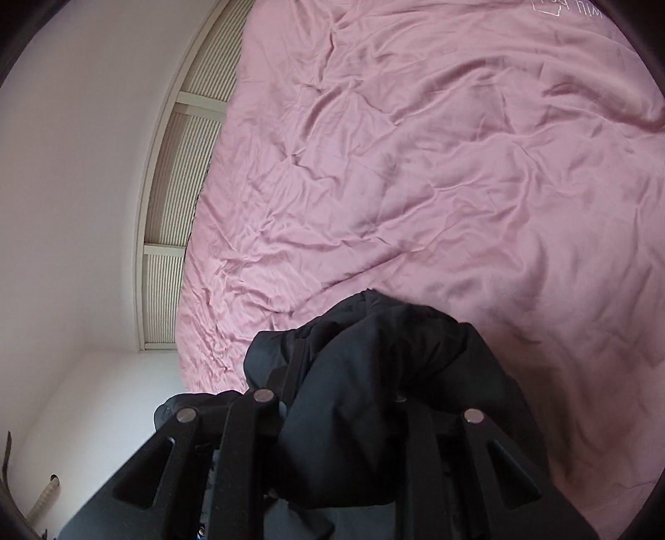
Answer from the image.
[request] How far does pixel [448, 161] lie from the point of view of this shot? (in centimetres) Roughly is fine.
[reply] 20
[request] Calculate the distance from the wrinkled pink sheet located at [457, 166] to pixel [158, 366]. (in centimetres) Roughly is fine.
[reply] 187
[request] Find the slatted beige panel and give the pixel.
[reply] [166, 208]
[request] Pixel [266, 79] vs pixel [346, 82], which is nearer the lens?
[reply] pixel [346, 82]
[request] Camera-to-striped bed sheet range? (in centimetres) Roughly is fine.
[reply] no striped bed sheet in this image
